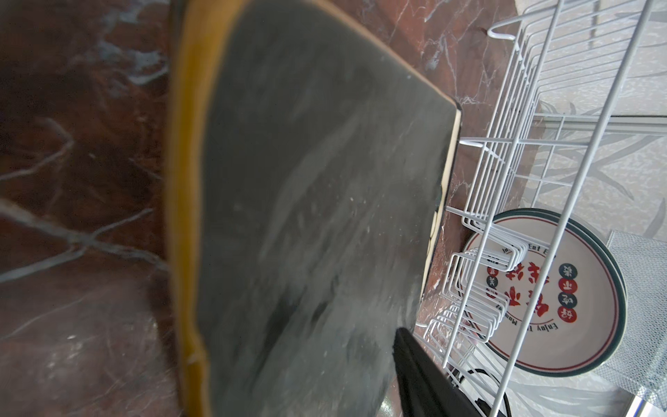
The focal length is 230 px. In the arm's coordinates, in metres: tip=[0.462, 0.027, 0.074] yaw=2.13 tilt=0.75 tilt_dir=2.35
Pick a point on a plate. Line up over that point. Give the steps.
Plate: at (577, 323)
Spot straight below the gripper: (259, 275)
Error right in the image ≈ 0.333 m
Error up in the image ≈ -0.140 m
Image right, in the arm's axes = (cos(yaw), sin(yaw)) = (cos(2.13), sin(2.13)) = (-0.531, 0.848)
Image up, in the arm's axes = (-sin(yaw), cos(yaw)) = (-0.848, -0.531)
Move = error right × image right + error up × image up = 0.333 × (-0.531, 0.848) + (-0.140) × (-0.848, -0.531) = (-0.058, 0.357) m
New position = tip + move = (0.462, 0.027) + (-0.058, 0.357) = (0.404, 0.384) m
Distance to move = √((-0.058)² + 0.357²) = 0.362 m
Lined up already (within 0.02 m)? 0.362 ≥ 0.02, so no
